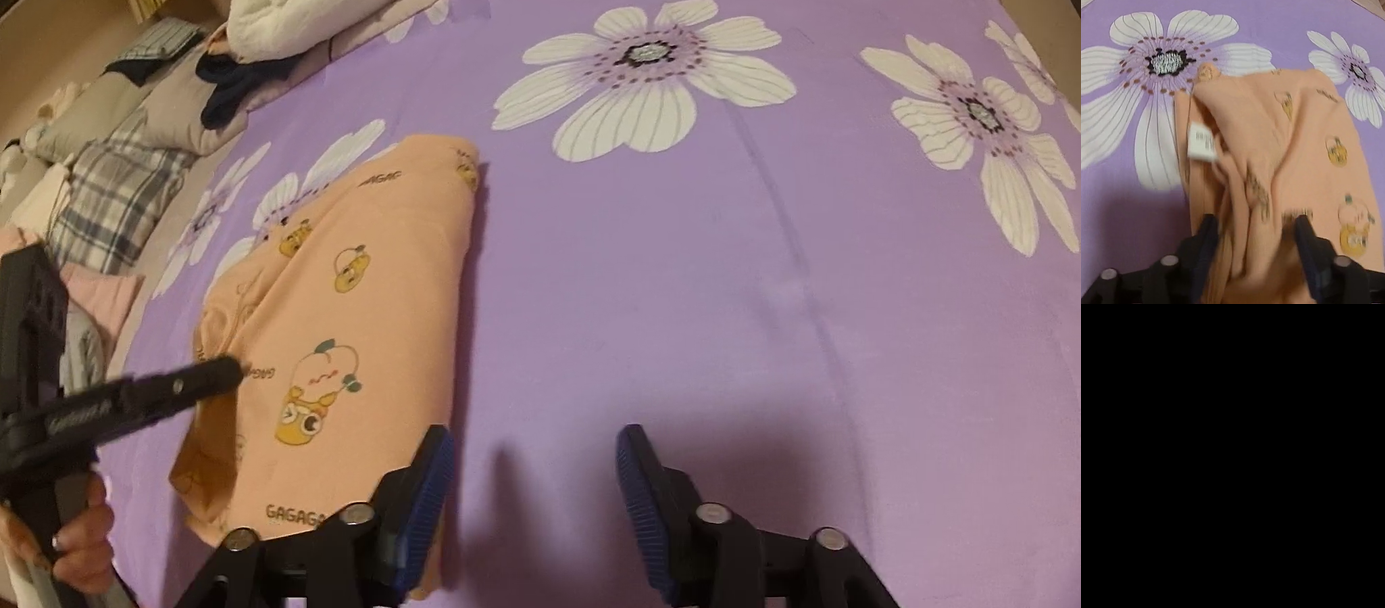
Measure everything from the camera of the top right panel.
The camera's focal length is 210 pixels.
At what distance from the camera does pixel (1175, 270) appear?
1) 69 mm
2) 197 mm
3) 98 mm
4) 139 mm
1

What's the depth to the peach garment at pixel (1279, 162)?
1) 224 mm
2) 653 mm
3) 383 mm
4) 131 mm
4

Please estimate how far pixel (1190, 175) lies from the peach garment at pixel (1279, 162).
1) 99 mm
2) 56 mm
3) 175 mm
2

Measure pixel (1313, 288) to pixel (1152, 14), straight line.
1) 508 mm
2) 321 mm
3) 806 mm
4) 203 mm
2

What's farther from the viewpoint: pixel (1143, 33) or pixel (1221, 88)?
1) pixel (1221, 88)
2) pixel (1143, 33)
2

From pixel (1221, 88), how far is pixel (1199, 288)?
1) 63 mm
2) 122 mm
3) 32 mm
2

